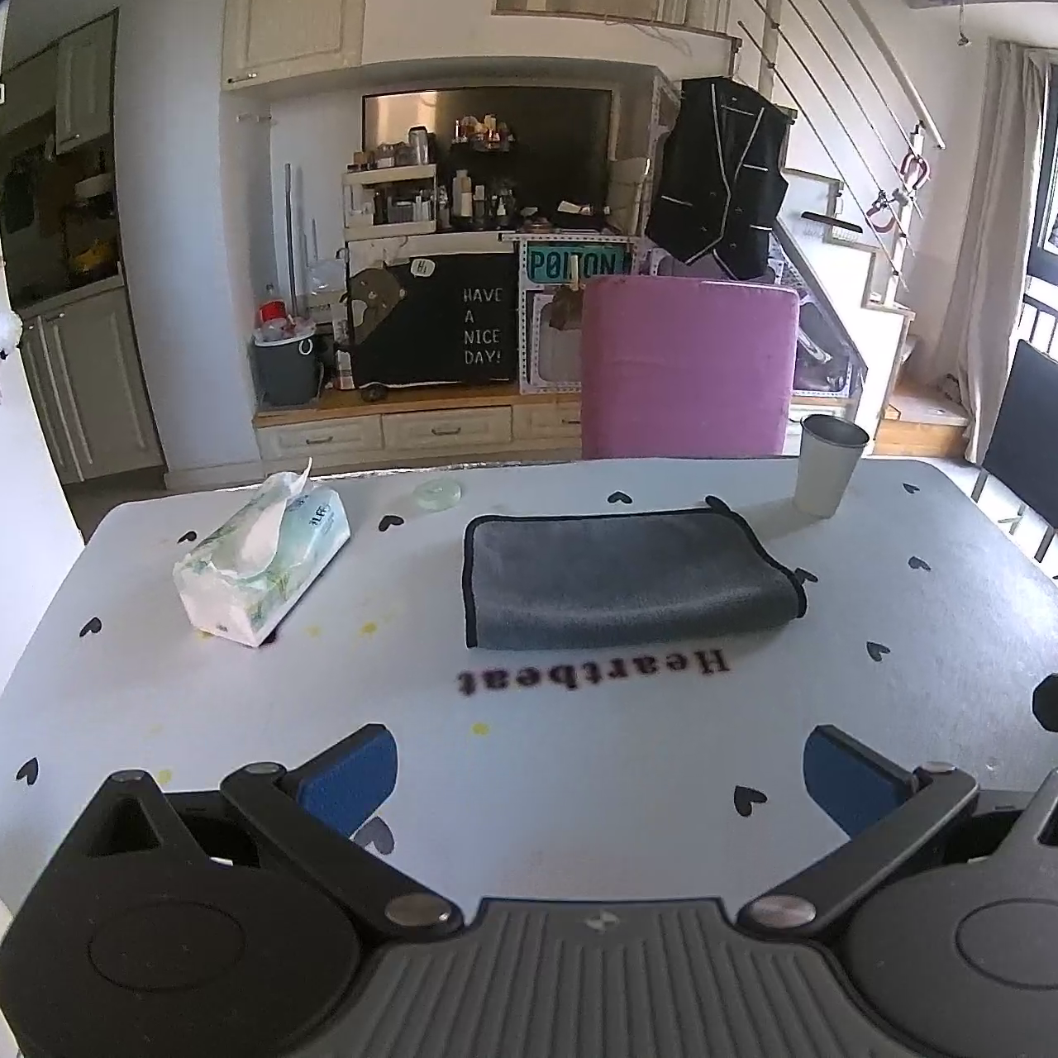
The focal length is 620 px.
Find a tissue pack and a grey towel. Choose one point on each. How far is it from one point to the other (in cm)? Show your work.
Tissue pack: pixel (254, 567), depth ≈ 46.7 cm
Grey towel: pixel (682, 574), depth ≈ 56.5 cm
Difference across the image ≈ 36.9 cm
Depth difference = 56.5 - 46.7 = 9.8 cm
Straight-line distance = √(difference across the image² + depth difference²) = √(36.9² + 9.8²) = 38.2 cm
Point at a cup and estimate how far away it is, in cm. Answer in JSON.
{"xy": [833, 444], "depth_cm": 62.4}
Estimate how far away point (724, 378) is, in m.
1.97
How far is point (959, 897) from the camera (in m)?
0.06
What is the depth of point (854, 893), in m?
0.06
